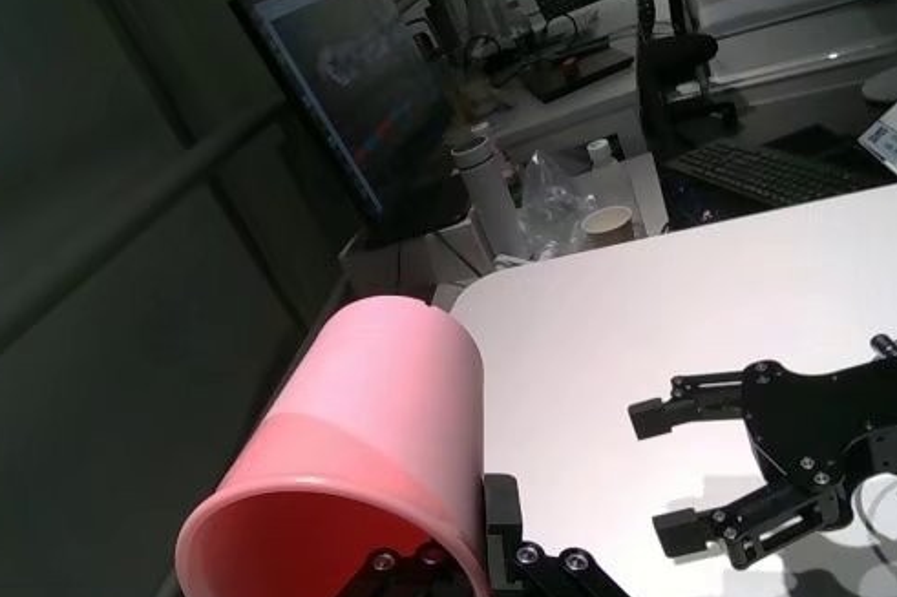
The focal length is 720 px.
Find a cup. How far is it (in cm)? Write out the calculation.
Position in the image: (607, 227)
Opposite edges: (584, 231), (632, 221)
Apparent size = sqrt((632 - 584)^2 + (231 - 221)^2) = 49 px
True size: about 7.1 cm
Distance from the camera = focal length * true size / apparent size = 720 * 7.1 / 49 = 104.3 cm
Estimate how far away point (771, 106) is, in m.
3.129
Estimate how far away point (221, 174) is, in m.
1.416
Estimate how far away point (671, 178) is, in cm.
137.0
